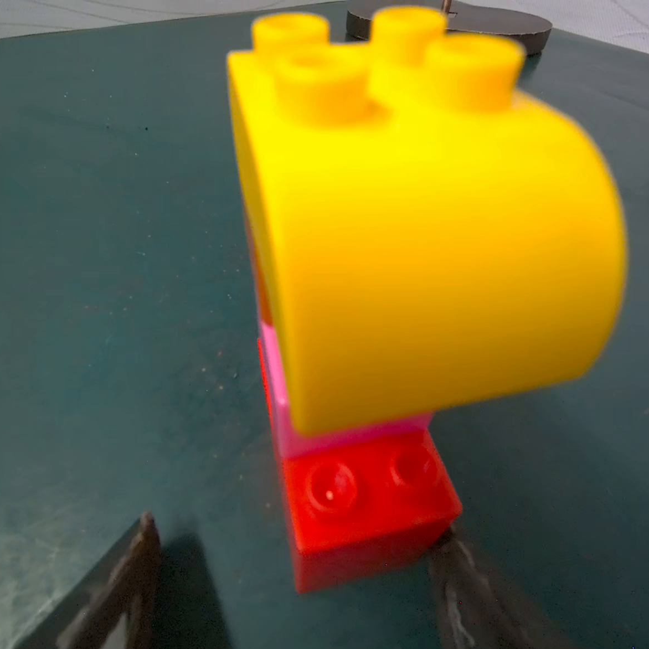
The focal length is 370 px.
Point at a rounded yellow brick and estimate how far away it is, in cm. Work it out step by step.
Location: (473, 65)
Endpoints: (425, 70), (517, 76)
Apparent size = √((517 - 425)² + (76 - 70)²) = 92 px
Actual size ≈ 1.1 cm
Depth = focal length · actual size / apparent size = 370 · 1.1 / 92 = 4.4 cm
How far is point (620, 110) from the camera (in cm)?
30.8
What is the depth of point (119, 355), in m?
0.14
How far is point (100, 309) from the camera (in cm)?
15.4
